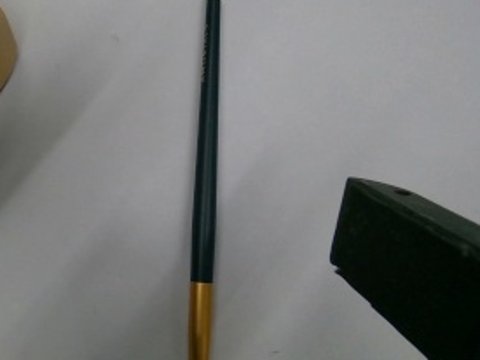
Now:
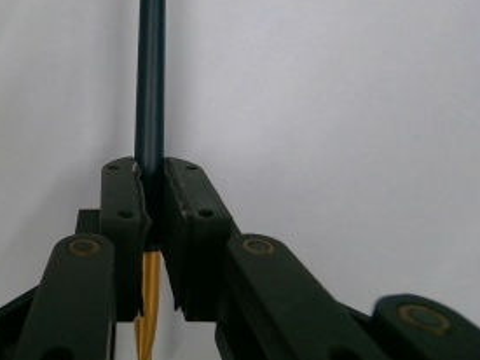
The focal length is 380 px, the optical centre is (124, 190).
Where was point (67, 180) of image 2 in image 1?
[144, 203]
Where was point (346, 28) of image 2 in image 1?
[404, 108]
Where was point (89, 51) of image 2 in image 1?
[180, 100]
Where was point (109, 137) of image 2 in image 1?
[187, 171]
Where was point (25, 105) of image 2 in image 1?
[119, 136]
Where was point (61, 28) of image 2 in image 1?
[160, 81]
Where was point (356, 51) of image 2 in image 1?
[414, 127]
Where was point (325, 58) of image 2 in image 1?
[385, 130]
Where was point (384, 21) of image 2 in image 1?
[439, 106]
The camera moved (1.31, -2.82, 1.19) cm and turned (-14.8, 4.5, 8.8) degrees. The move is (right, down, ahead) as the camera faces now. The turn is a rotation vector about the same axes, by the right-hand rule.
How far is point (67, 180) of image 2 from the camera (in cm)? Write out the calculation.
In image 1: (144, 203)
Lens distortion: small
With the camera's turn undone = (144, 203) rotated by (14.8, -4.5, -8.8) degrees = (108, 103)
Parallax in y = 103 - 180 = -77 px
Pixels from centre = 103 - 190 = -87 px
Depth = (focal length * move down - pixels from centre * move ahead) / parallax = (380 * (-2.82) - (-87) * 1.19) / (-77) = (-1071.6 - (-103.53)) / (-77) = -968.07 / (-77) = 12.6 cm
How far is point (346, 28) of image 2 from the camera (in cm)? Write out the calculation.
In image 1: (404, 108)
Lens distortion: small
With the camera's turn undone = (404, 108) rotated by (14.8, -4.5, -8.8) degrees = (363, -39)
Parallax in y = -39 - 28 = -67 px
Pixels from centre = -39 - 190 = -229 px
Depth = (focal length * move down - pixels from centre * move ahead) / parallax = (380 * (-2.82) - (-229) * 1.19) / (-67) = (-1071.6 - (-272.51)) / (-67) = -799.09 / (-67) = 11.9 cm
